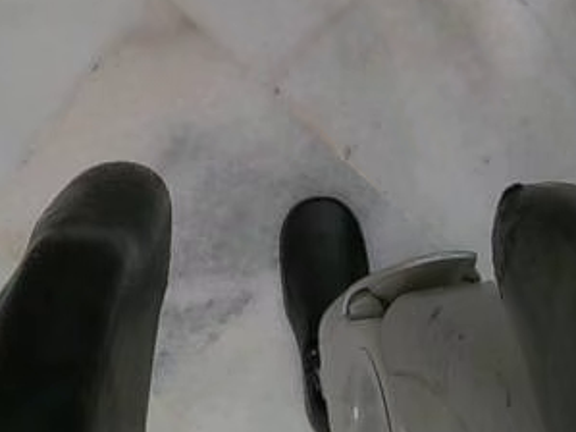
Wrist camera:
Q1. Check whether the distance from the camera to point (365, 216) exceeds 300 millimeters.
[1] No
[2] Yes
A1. 2

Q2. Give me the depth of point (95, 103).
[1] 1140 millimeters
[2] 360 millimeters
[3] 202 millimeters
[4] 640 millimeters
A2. 4

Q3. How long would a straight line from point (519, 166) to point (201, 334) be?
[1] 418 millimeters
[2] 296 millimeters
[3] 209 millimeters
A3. 2

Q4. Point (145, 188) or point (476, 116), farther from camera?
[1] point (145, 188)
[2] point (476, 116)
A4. 2

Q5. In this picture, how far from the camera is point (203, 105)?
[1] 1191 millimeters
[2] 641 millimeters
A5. 2

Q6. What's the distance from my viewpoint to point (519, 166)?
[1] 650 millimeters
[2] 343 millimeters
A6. 1

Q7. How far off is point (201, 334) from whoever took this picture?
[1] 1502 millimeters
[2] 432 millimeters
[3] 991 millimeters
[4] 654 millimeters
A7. 4

